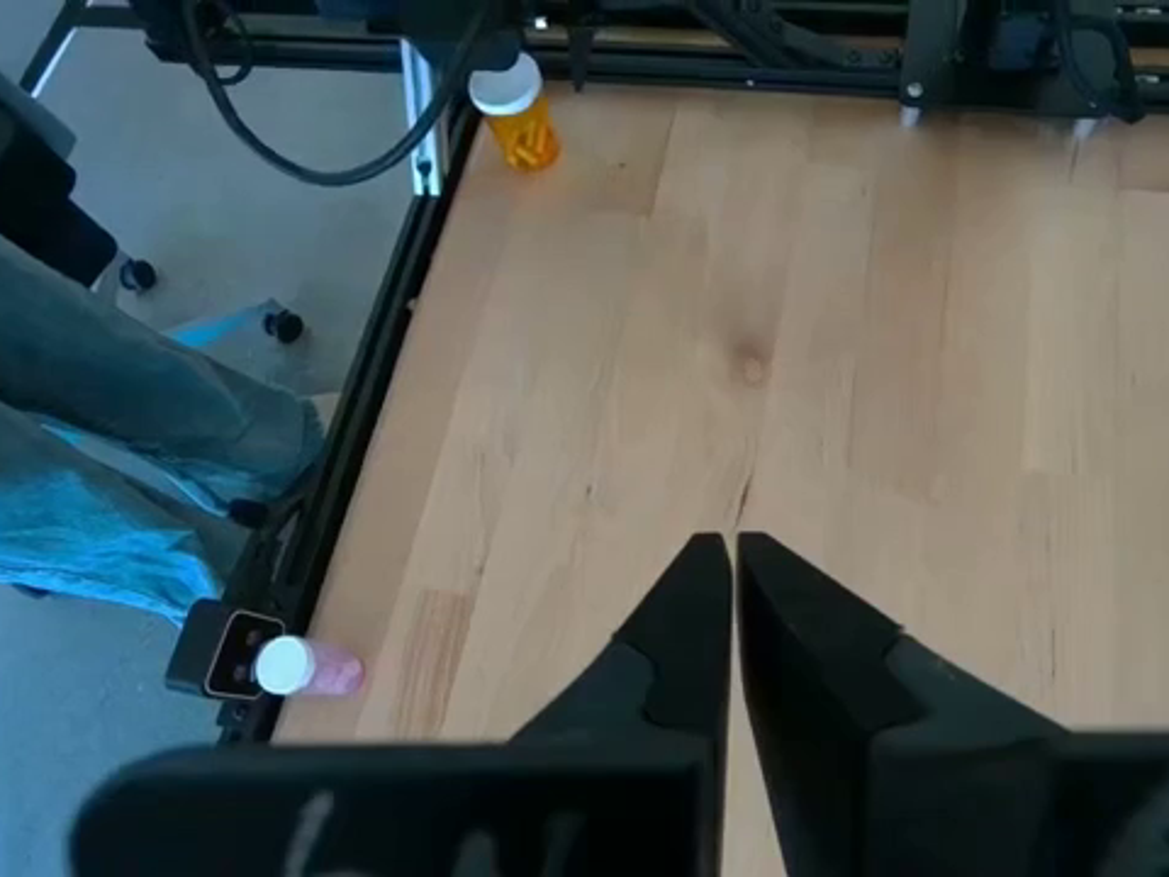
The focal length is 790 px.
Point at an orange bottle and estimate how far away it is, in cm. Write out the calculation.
Location: (505, 96)
Opposite edges: (490, 127), (547, 105)
Apparent size = √((547 − 490)² + (127 − 105)²) = 61 px
Real size ≈ 4.0 cm
Depth = focal length × real size / apparent size = 790 × 4.0 / 61 = 51.8 cm
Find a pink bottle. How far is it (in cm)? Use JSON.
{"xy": [300, 666], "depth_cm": 37.9}
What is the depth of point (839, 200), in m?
0.504
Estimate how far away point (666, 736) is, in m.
0.056
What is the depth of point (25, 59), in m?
1.966
